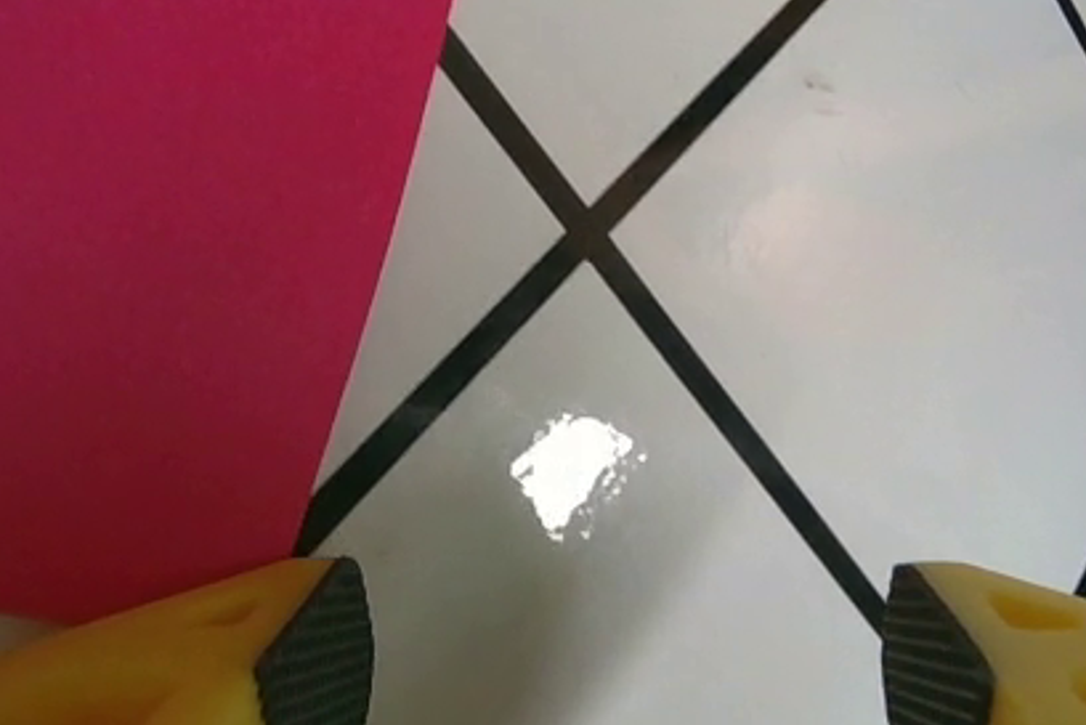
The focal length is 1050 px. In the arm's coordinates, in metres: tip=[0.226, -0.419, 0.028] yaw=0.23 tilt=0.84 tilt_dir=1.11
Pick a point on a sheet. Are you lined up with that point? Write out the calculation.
Sheet: at (88, 62)
Going straight down, the gripper lands at: (518, 577)
Offset right in the image ≈ -0.044 m
Offset up in the image ≈ 0.047 m
Image right, in the arm's axes = (cos(yaw), sin(yaw)) = (cos(0.23), sin(0.23)) = (0.974, 0.228)
Image up, in the arm's axes = (-sin(yaw), cos(yaw)) = (-0.228, 0.974)
Move = offset right * image right + offset up * image up = -0.044 * (0.974, 0.228) + 0.047 * (-0.228, 0.974) = (-0.054, 0.036) m
New position = tip + move = (0.226, -0.419) + (-0.054, 0.036) = (0.172, -0.383) m
Length of the move = sqrt((-0.054)^2 + 0.036^2) = 0.065 m
Lined up (within 0.02 m)? 0.065 >= 0.02, so no
